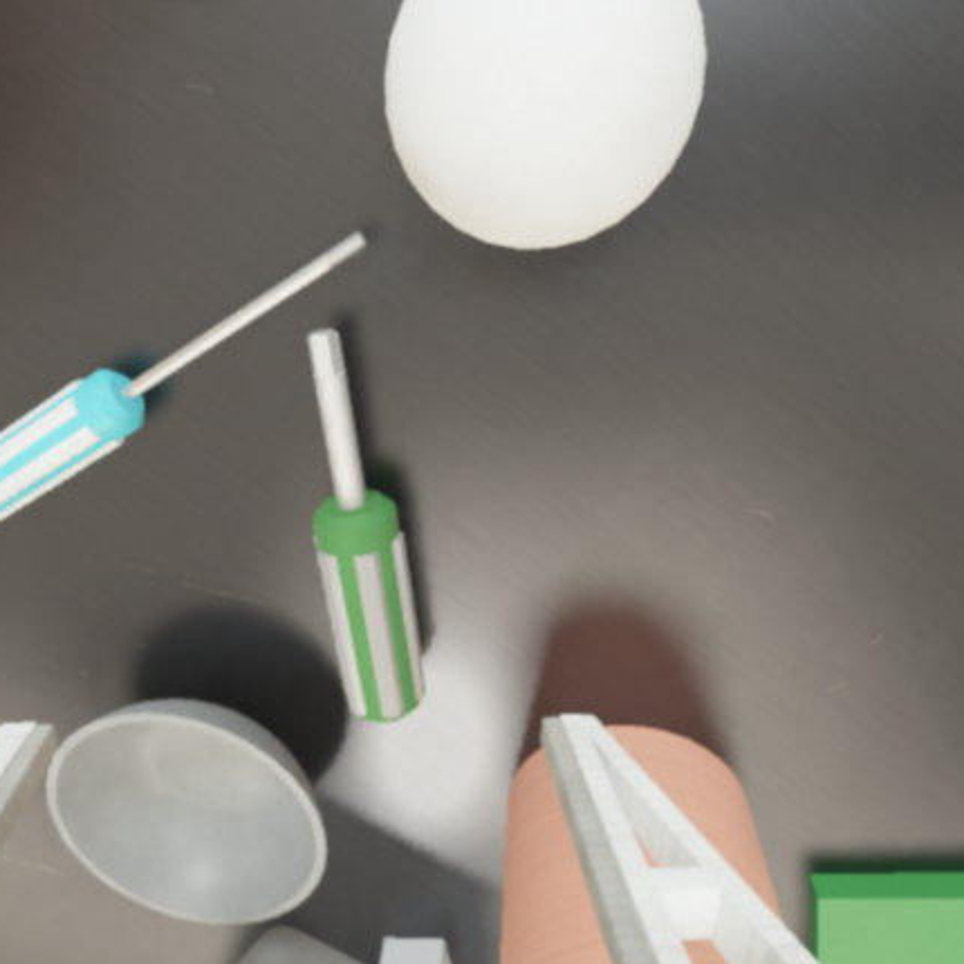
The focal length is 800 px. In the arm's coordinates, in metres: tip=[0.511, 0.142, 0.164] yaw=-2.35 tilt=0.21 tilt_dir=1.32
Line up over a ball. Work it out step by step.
Ball: pixel (545, 70)
Where the gripper would land: (416, 414)
Offset right in the image: about 0.026 m
Offset up in the image: about 0.078 m
Image right, in the arm's axes = (cos(yaw), sin(yaw)) = (cos(-2.35), sin(-2.35)) = (-0.703, -0.711)
Image up, in the arm's axes = (-sin(yaw), cos(yaw)) = (0.711, -0.703)
Move = offset right * image right + offset up * image up = 0.026 * (-0.703, -0.711) + 0.078 * (0.711, -0.703) = (0.037, -0.073) m
Target = tip + move = (0.511, 0.142) + (0.037, -0.073) = (0.548, 0.069) m
Length of the move = sqrt(0.037^2 + (-0.073)^2) = 0.082 m
Lined up before moving (within 0.02 m)? 0.082 >= 0.02, so no
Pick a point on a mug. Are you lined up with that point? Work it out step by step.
Mug: pixel (563, 944)
Where the gripper would land: (416, 414)
Offset right in the image: about 0.046 m
Offset up in the image: about -0.106 m
Image right, in the arm's axes = (cos(yaw), sin(yaw)) = (cos(-2.35), sin(-2.35)) = (-0.703, -0.711)
Image up, in the arm's axes = (-sin(yaw), cos(yaw)) = (0.711, -0.703)
Move = offset right * image right + offset up * image up = 0.046 * (-0.703, -0.711) + (-0.106) * (0.711, -0.703) = (-0.108, 0.042) m
Target = tip + move = (0.511, 0.142) + (-0.108, 0.042) = (0.403, 0.184) m
Length of the move = sqrt((-0.108)^2 + 0.042^2) = 0.116 m
Lined up (within 0.02 m)? 0.116 >= 0.02, so no
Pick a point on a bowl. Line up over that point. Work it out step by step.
Bowl: pixel (189, 812)
Where the gripper would land: (416, 414)
Offset right in the image: about -0.079 m
Offset up in the image: about -0.156 m
Image right, in the arm's axes = (cos(yaw), sin(yaw)) = (cos(-2.35), sin(-2.35)) = (-0.703, -0.711)
Image up, in the arm's axes = (-sin(yaw), cos(yaw)) = (0.711, -0.703)
Move = offset right * image right + offset up * image up = -0.079 * (-0.703, -0.711) + (-0.156) * (0.711, -0.703) = (-0.055, 0.166) m
Target = tip + move = (0.511, 0.142) + (-0.055, 0.166) = (0.456, 0.308) m
Length of the move = sqrt((-0.055)^2 + 0.166^2) = 0.175 m
Lined up before moving (within 0.02 m)? 0.175 >= 0.02, so no
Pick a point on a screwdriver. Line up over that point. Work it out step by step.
Screwdriver: pixel (364, 563)
Where the gripper would land: (416, 414)
Offset right in the image: about -0.010 m
Offset up in the image: about -0.032 m
Image right, in the arm's axes = (cos(yaw), sin(yaw)) = (cos(-2.35), sin(-2.35)) = (-0.703, -0.711)
Image up, in the arm's axes = (-sin(yaw), cos(yaw)) = (0.711, -0.703)
Move = offset right * image right + offset up * image up = -0.010 * (-0.703, -0.711) + (-0.032) * (0.711, -0.703) = (-0.016, 0.030) m
Target = tip + move = (0.511, 0.142) + (-0.016, 0.030) = (0.495, 0.172) m
Length of the move = sqrt((-0.016)^2 + 0.030^2) = 0.034 m
Lined up before moving (within 0.02 m)? 0.034 >= 0.02, so no
